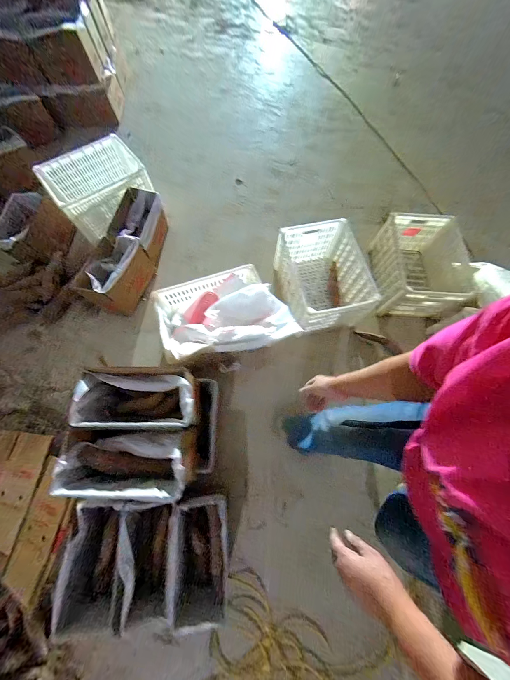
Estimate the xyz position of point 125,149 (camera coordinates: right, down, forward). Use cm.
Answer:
(-78.2, -115.4, 141.6)

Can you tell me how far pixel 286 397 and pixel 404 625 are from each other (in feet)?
3.181

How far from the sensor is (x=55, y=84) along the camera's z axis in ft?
5.487

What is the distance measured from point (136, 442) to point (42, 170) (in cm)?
157.3

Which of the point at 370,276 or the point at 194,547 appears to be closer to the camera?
the point at 194,547

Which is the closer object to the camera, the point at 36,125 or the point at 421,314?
the point at 421,314

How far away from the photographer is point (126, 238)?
1.165 metres

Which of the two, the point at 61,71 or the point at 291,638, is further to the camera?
the point at 61,71

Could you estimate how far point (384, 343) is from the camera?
1254mm

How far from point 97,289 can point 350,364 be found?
1325 mm

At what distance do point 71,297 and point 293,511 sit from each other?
150.9 cm

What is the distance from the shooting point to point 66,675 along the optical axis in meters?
0.842

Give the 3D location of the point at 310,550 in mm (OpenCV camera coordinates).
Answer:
(244, 924, 1027)

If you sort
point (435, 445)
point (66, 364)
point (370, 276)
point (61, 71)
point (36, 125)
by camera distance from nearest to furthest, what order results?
point (435, 445) → point (370, 276) → point (66, 364) → point (61, 71) → point (36, 125)

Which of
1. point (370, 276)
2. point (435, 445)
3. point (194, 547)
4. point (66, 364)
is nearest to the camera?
point (435, 445)

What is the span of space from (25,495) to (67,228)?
1.302 metres

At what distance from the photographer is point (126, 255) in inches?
43.71

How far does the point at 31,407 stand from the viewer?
1.120 m

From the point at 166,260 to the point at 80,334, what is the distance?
2.011 feet

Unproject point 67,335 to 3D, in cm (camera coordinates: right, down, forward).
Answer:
(-100.2, -2.5, 124.8)

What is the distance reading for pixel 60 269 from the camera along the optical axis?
1335mm

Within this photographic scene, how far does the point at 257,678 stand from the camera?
83.9 centimetres

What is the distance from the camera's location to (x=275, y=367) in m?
1.281
